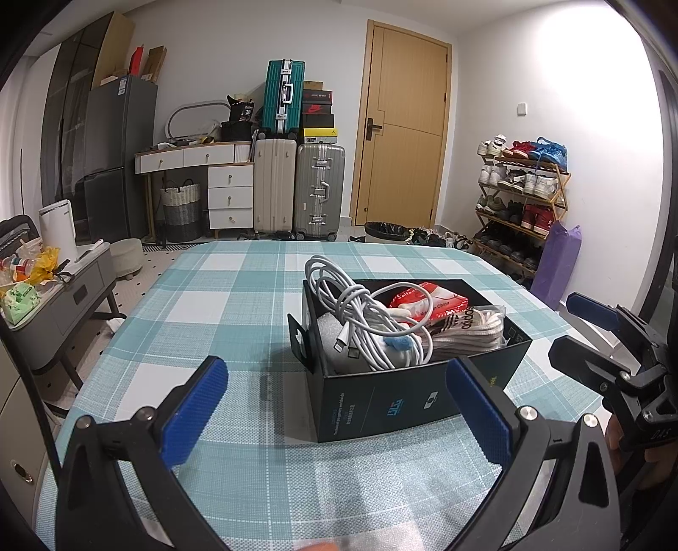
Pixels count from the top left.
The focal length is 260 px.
I want to know how far the spot at pixel 181,136 is from the camera. Give it in cm.
Answer:
That's 167.1cm.
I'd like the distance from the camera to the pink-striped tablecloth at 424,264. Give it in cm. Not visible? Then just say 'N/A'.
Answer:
N/A
checking depth order, the spot at pixel 354,320 or the shoe rack nearer the camera? Not visible? Then just say 'N/A'.
Answer:
The spot at pixel 354,320 is closer to the camera.
Locate a black box with one point. Not visible? Then just say 'N/A'.
Answer:
382,403
Can you see a door? True or false?
Answer:
True
